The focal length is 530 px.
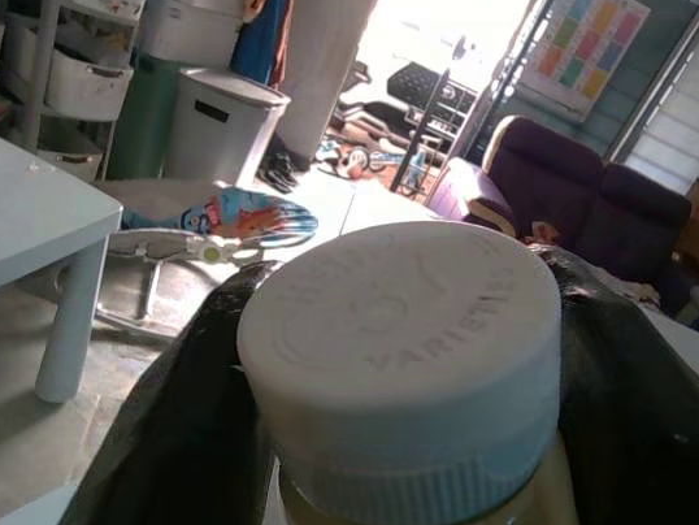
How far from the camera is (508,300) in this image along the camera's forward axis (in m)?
0.061

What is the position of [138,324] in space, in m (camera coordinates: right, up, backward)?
(-0.512, -0.149, -1.314)

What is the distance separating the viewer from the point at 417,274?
66 mm

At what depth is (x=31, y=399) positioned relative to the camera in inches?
41.44

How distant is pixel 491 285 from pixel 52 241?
2.886 ft

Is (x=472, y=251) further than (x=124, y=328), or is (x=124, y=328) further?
(x=124, y=328)

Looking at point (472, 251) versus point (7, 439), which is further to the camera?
point (7, 439)

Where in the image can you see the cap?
(400,335)

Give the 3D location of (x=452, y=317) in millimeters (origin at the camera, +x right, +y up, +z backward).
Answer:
(12, -6, -60)

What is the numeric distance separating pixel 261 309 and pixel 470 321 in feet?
0.084

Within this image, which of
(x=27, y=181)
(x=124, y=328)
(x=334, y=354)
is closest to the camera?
(x=334, y=354)

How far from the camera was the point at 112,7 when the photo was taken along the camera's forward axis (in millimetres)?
1359

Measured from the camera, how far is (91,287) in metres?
0.970

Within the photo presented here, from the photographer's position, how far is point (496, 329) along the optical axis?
0.191ft

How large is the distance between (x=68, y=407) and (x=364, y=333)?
1.182m

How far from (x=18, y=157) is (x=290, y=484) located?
1.068m

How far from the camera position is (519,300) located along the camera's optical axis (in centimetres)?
6.1

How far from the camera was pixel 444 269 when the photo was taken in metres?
0.066
